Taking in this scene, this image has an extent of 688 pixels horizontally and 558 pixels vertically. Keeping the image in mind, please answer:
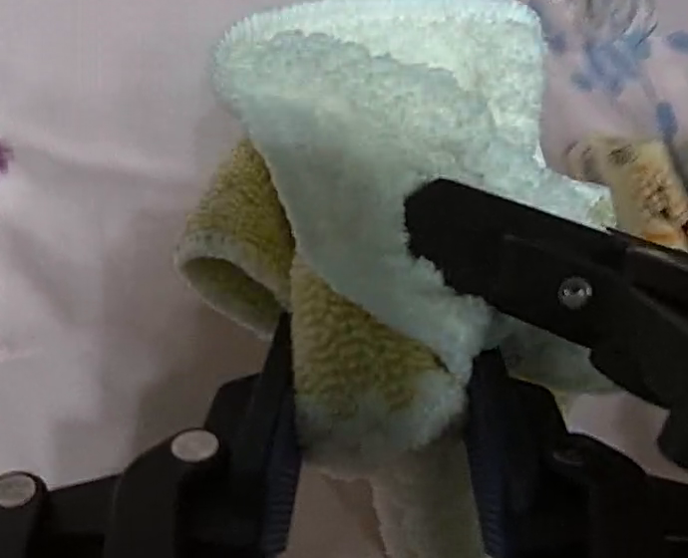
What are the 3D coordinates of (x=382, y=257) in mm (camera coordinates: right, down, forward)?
(6, -4, 102)

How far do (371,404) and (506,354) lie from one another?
3.0 cm

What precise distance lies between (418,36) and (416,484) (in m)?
0.10

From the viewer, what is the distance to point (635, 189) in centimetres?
24.5

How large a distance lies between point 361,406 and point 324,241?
0.03 metres

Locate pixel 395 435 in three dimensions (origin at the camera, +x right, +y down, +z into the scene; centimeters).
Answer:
(0.8, 2.6, 10.0)

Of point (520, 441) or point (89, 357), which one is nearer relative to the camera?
point (520, 441)

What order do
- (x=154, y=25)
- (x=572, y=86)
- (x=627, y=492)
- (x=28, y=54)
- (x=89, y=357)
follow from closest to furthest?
(x=627, y=492), (x=89, y=357), (x=28, y=54), (x=154, y=25), (x=572, y=86)

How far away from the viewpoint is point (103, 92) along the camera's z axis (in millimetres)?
202

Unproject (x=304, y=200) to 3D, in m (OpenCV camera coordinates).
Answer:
(-0.007, -0.013, 0.103)

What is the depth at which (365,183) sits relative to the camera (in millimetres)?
103

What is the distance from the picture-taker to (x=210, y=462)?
8.0 centimetres

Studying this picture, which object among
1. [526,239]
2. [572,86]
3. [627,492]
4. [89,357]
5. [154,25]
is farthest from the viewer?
[572,86]

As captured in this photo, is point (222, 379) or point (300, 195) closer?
point (300, 195)

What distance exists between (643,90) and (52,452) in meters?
0.36

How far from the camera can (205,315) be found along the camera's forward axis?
0.601 ft

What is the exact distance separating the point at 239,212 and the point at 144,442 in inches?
3.01

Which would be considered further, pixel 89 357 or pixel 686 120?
pixel 686 120

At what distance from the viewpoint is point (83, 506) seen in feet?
0.25

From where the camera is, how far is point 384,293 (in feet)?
0.33

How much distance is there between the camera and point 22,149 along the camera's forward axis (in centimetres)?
18.2

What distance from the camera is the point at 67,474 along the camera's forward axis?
0.15 m
